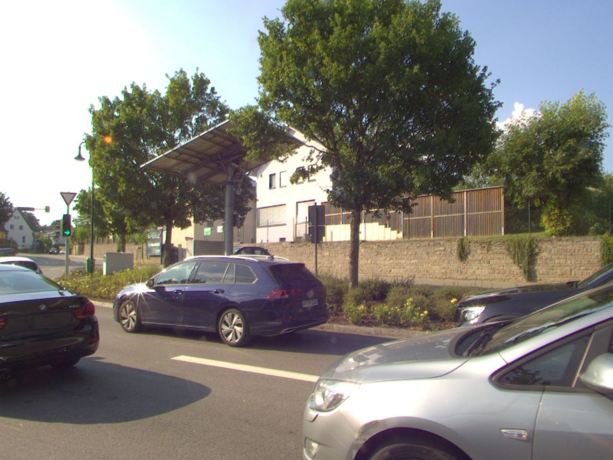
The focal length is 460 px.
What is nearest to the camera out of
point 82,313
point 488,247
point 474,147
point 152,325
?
point 82,313

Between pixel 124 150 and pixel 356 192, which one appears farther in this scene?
pixel 124 150

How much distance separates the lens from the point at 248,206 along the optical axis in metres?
19.4

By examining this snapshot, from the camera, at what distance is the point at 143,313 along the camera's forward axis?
8.69 m

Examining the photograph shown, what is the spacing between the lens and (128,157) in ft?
58.4

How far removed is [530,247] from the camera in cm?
2111

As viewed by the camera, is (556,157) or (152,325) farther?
(556,157)

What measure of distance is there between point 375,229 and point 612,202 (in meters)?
13.6

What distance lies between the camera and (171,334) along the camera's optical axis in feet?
28.3

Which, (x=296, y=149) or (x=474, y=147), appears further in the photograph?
(x=296, y=149)

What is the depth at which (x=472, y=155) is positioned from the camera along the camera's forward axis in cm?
992

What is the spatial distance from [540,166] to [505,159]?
4.97 feet

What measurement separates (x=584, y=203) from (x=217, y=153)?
19497 millimetres

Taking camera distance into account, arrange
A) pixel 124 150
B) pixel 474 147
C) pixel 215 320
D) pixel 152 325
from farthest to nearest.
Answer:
pixel 124 150 → pixel 474 147 → pixel 152 325 → pixel 215 320

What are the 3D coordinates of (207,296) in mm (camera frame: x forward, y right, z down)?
(7815, -1689, 1094)

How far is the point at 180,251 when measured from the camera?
4727 centimetres

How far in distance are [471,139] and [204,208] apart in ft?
37.1

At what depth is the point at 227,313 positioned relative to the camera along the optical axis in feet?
24.9

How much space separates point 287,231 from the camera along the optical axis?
41.1 meters

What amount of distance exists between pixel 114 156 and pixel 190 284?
10.7m

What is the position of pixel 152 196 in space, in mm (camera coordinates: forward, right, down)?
(17177, -5709, -1189)

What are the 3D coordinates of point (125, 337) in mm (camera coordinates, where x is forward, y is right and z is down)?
(8367, -3338, 1895)

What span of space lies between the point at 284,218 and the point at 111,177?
81.5ft
